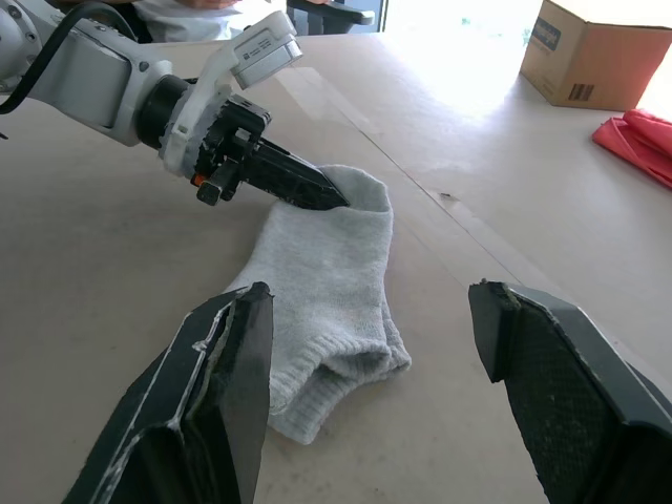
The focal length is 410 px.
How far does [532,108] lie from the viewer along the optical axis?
1.497 feet

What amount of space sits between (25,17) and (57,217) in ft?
0.385

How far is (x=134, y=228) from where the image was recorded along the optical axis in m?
0.264

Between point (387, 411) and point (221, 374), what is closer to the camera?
point (221, 374)

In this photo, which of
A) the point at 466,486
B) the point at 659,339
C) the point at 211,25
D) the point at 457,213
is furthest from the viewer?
the point at 211,25

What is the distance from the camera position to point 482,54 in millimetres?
599

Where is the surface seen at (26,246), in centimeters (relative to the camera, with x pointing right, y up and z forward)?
(-18.8, 0.2, 24.6)

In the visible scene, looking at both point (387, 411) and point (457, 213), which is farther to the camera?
point (457, 213)

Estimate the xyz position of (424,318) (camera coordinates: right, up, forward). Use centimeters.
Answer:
(4.8, -3.7, 22.0)

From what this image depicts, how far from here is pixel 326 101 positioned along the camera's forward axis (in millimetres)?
434

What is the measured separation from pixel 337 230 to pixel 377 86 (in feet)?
0.939

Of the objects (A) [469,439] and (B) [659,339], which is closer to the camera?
(A) [469,439]

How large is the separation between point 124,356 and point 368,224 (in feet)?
0.497

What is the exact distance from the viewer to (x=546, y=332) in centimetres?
7.2

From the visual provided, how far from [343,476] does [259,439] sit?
0.094 meters

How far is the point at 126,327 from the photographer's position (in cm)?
20.4

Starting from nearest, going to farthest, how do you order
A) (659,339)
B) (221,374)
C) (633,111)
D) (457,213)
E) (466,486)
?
(221,374), (466,486), (659,339), (457,213), (633,111)

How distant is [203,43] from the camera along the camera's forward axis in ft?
1.884

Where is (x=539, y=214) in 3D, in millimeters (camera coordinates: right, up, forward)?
(148, 26, 296)

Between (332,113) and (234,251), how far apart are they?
216mm

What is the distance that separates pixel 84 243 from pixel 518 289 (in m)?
0.253

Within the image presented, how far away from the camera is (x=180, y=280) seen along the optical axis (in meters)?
0.232

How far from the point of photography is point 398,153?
0.356 metres
